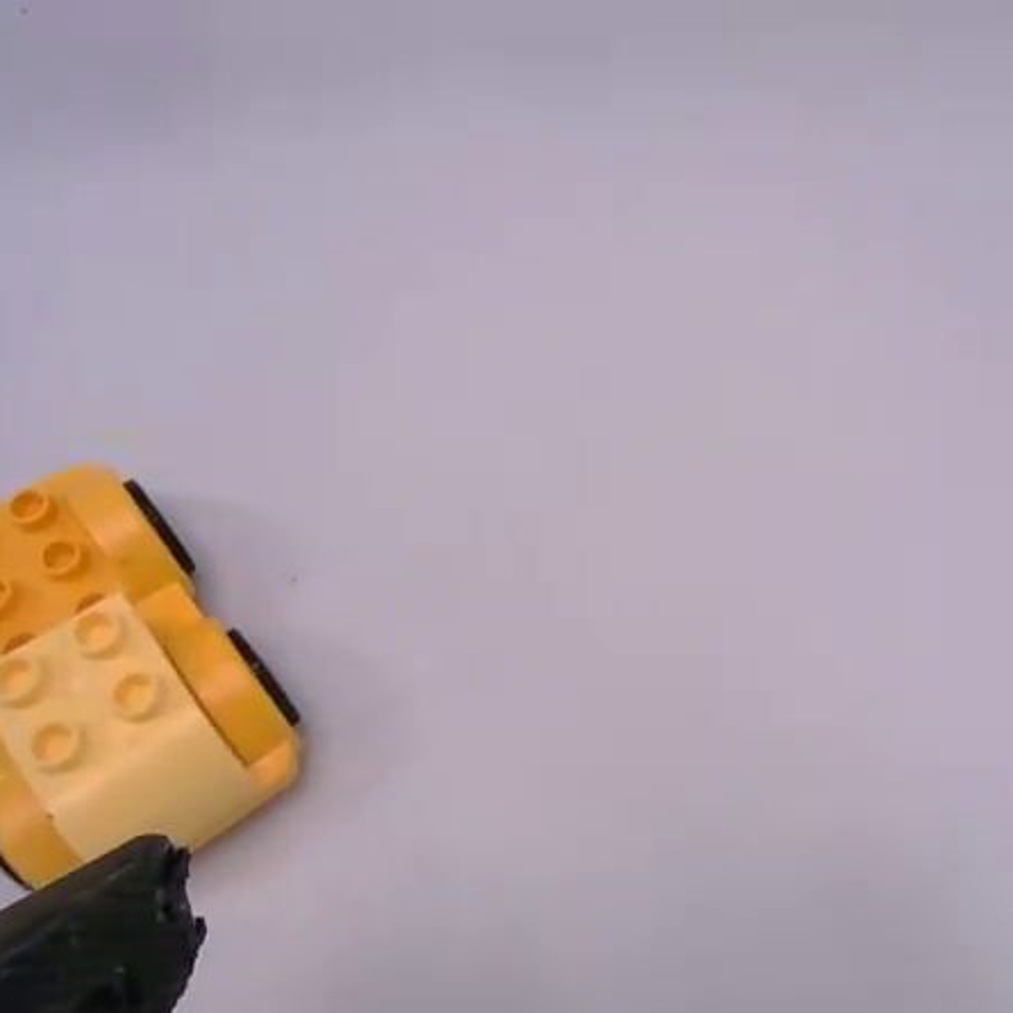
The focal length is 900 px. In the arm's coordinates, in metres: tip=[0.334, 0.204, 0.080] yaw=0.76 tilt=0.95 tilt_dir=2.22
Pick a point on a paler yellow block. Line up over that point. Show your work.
Paler yellow block: pixel (126, 727)
Spot straight below the gripper: (547, 958)
Gap right in the picture ≈ -0.086 m
Gap up in the picture ≈ 0.039 m
Picture right, in the arm's axes = (cos(yaw), sin(yaw)) = (cos(0.76), sin(0.76)) = (0.725, 0.689)
Picture up, in the arm's axes = (-sin(yaw), cos(yaw)) = (-0.689, 0.725)
Move = gap right × picture right + gap up × picture up = -0.086 × (0.725, 0.689) + 0.039 × (-0.689, 0.725) = (-0.089, -0.031) m
Goal = tip + move = (0.334, 0.204) + (-0.089, -0.031) = (0.245, 0.173) m
Length of the move = √((-0.089)² + (-0.031)²) = 0.094 m
Lined up before moving (within 0.02 m)? 0.094 ≥ 0.02, so no
